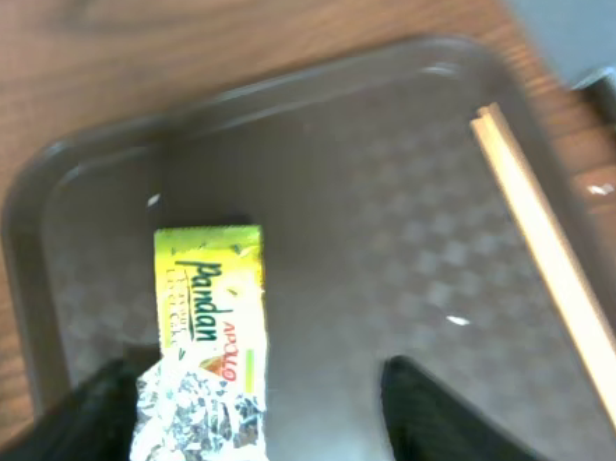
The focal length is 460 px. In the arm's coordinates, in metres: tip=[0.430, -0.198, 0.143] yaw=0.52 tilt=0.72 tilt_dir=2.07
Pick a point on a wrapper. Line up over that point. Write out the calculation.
Wrapper: pixel (208, 338)
Spot straight below the gripper: (252, 359)
Offset right in the image ≈ -0.021 m
Offset up in the image ≈ 0.010 m
Image right, in the arm's axes = (cos(yaw), sin(yaw)) = (cos(0.52), sin(0.52)) = (0.868, 0.497)
Image up, in the arm's axes = (-sin(yaw), cos(yaw)) = (-0.497, 0.868)
Move = offset right · image right + offset up · image up = -0.021 · (0.868, 0.497) + 0.010 · (-0.497, 0.868) = (-0.023, -0.002) m
New position = tip + move = (0.430, -0.198) + (-0.023, -0.002) = (0.407, -0.200) m
Length of the move = √((-0.023)² + (-0.002)²) = 0.023 m
Lined up to begin with (within 0.02 m)? 0.023 ≥ 0.02, so no
